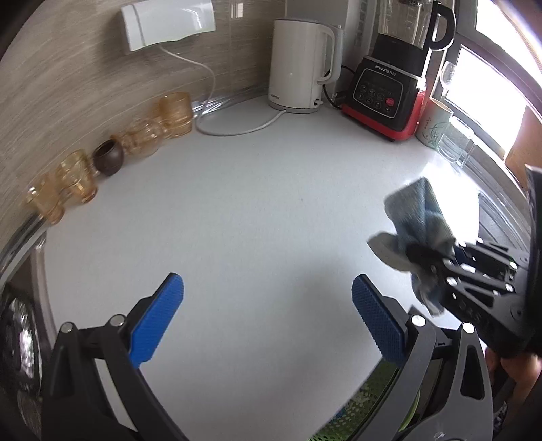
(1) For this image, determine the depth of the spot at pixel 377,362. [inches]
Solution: 6.7 inches
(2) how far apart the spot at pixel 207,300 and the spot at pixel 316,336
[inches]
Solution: 5.0 inches
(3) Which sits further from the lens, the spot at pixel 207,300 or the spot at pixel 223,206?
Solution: the spot at pixel 223,206
